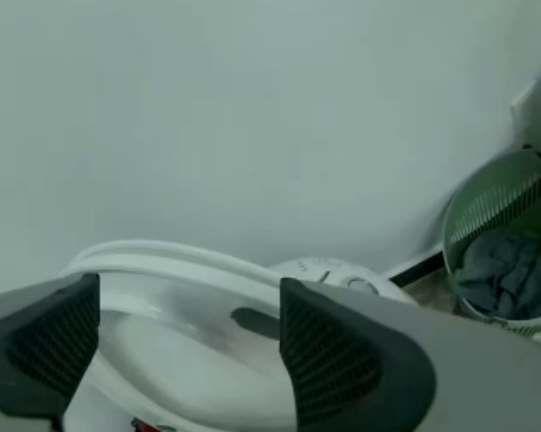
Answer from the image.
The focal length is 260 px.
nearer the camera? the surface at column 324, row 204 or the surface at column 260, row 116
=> surface at column 260, row 116
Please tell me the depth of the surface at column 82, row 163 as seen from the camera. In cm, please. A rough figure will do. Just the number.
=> 44
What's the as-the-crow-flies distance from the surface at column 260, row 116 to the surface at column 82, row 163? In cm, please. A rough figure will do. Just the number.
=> 39
